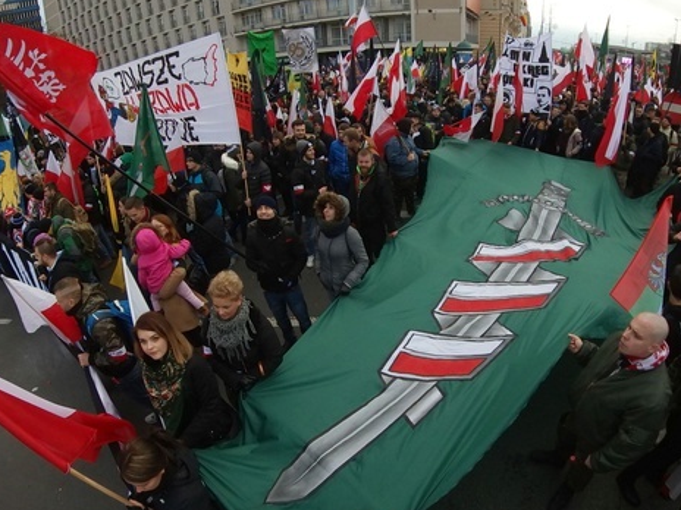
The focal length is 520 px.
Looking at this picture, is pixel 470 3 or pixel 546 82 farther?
pixel 470 3

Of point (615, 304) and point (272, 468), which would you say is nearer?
point (272, 468)

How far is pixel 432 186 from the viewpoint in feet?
21.3

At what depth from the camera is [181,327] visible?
4929mm

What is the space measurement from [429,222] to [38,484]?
4544 millimetres

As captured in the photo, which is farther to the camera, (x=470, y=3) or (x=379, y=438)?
(x=470, y=3)

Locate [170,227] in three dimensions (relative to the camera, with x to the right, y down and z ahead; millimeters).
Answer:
(-1658, -269, 5347)

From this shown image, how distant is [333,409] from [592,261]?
116 inches

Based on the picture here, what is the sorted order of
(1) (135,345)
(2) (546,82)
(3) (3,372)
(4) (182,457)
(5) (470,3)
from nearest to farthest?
(4) (182,457), (1) (135,345), (3) (3,372), (2) (546,82), (5) (470,3)

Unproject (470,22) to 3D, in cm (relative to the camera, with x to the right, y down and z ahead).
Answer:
(1522, -2702, 5906)

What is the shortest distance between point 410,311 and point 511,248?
1.43 m

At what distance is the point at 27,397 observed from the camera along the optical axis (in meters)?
3.04

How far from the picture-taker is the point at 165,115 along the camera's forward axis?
667 centimetres

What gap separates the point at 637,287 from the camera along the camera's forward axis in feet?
11.5

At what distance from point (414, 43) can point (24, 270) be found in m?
52.5

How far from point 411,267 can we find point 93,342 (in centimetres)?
274

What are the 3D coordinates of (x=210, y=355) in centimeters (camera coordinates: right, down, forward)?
(-99, 78, 417)

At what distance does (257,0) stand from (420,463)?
2575 inches

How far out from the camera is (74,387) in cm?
650

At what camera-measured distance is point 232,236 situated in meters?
9.43

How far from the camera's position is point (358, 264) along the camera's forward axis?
16.7 feet

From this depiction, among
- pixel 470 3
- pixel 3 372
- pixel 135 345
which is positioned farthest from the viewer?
pixel 470 3

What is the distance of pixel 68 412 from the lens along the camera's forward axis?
3160 mm
